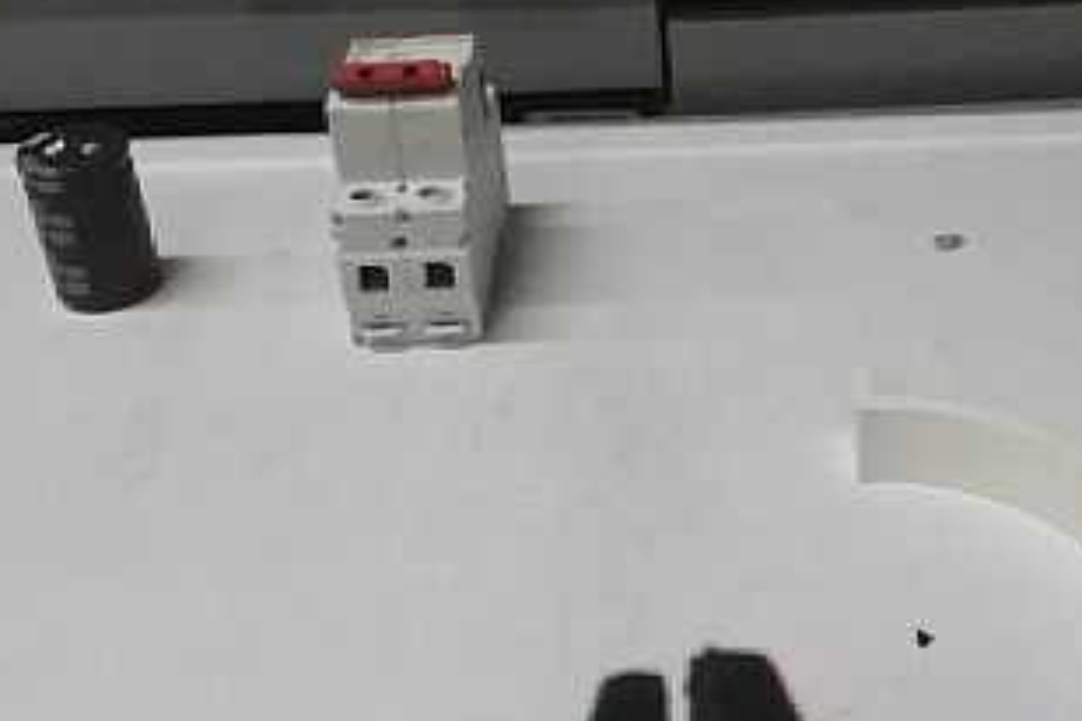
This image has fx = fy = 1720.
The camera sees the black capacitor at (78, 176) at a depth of 0.468m.
